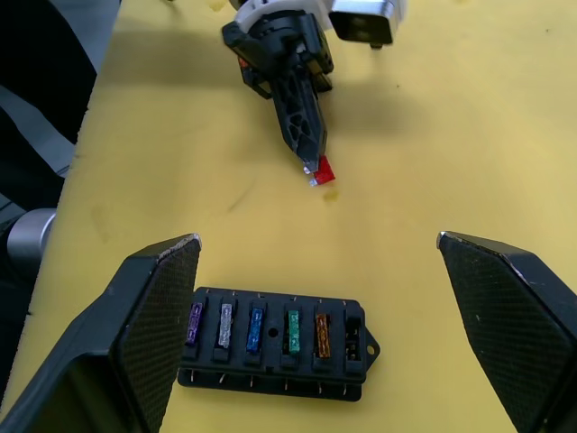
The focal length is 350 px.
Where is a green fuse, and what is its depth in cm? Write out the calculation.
Position in the image: (293, 315)
Endpoints: (293, 310), (294, 353)
Size in the image = √((294 - 293)² + (353 - 310)²) = 43 px
Actual size ≈ 2.2 cm
Depth = focal length × actual size / size in the image = 350 × 2.2 / 43 = 17.9 cm
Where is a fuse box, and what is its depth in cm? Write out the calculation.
Position in the image: (267, 343)
Endpoints: (276, 393), (285, 294)
Size in the image = √((285 - 276)² + (393 - 294)²) = 99 px
Actual size ≈ 5.2 cm
Depth = focal length × actual size / size in the image = 350 × 5.2 / 99 = 18.4 cm
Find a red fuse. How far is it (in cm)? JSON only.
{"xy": [323, 175], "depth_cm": 24.8}
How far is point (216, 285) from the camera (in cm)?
22.1
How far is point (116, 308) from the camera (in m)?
0.062
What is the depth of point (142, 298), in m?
0.065
